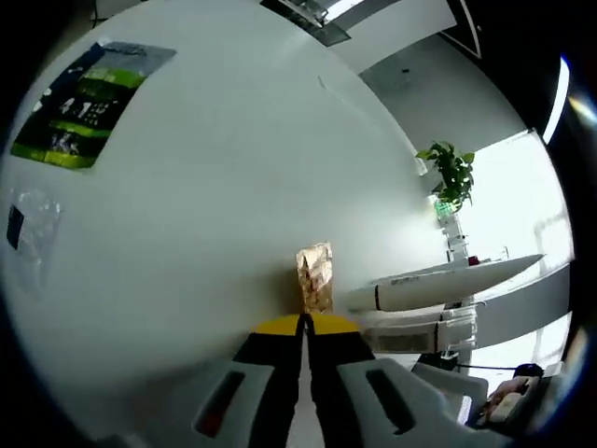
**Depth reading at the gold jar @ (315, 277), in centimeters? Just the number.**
12.0

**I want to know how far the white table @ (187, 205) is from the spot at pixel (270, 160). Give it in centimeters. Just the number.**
8.8

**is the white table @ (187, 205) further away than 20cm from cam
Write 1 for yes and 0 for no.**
0

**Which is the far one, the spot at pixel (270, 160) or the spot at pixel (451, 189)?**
spot at pixel (451, 189)

